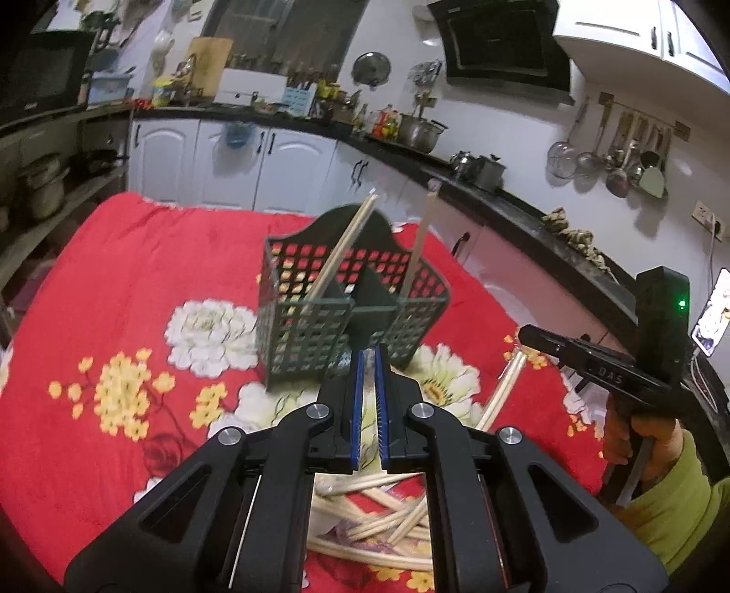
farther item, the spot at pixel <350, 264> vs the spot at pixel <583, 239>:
the spot at pixel <583, 239>
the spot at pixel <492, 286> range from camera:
61cm
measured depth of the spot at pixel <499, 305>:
54cm
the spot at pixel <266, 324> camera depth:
23cm
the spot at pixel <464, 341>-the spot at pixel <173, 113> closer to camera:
the spot at pixel <464, 341>
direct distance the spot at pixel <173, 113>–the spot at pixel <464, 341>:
169cm
